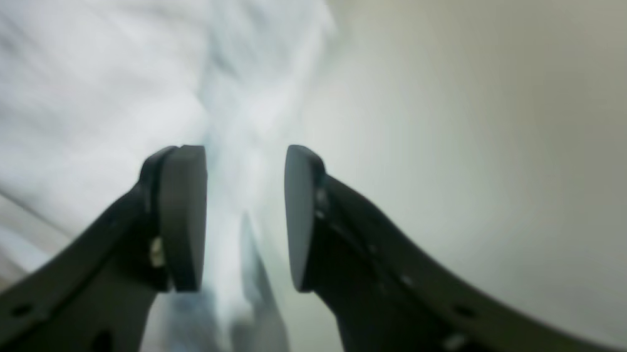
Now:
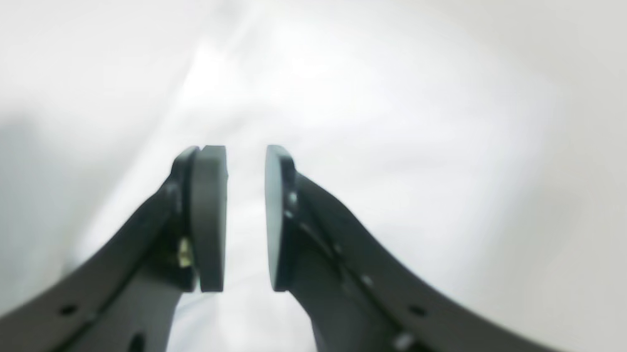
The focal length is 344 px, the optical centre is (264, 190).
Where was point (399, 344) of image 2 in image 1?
on the gripper
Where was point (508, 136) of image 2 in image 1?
out of view
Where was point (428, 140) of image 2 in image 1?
out of view
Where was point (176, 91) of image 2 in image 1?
out of view
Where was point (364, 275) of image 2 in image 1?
on the gripper
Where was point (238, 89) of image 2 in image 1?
out of view
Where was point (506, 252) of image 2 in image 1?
out of view
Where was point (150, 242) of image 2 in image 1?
on the gripper
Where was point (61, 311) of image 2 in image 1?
on the gripper
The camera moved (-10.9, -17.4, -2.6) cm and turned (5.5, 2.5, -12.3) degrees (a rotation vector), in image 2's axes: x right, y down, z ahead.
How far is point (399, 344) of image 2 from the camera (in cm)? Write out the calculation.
Same point in image 1: it moves with the camera, so can't triangulate
Estimated depth ≈ 5.1 cm
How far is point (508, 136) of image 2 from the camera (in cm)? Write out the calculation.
Same point in image 1: out of view, so can't triangulate
Estimated depth ≈ 26.5 cm
